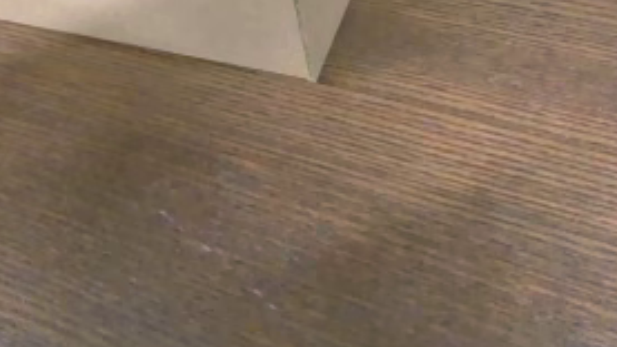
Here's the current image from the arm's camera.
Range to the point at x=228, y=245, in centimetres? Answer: roughly 20.5 centimeters
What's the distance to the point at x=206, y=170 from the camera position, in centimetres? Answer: roughly 21.9 centimeters
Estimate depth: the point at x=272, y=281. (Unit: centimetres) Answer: roughly 19.8 centimeters
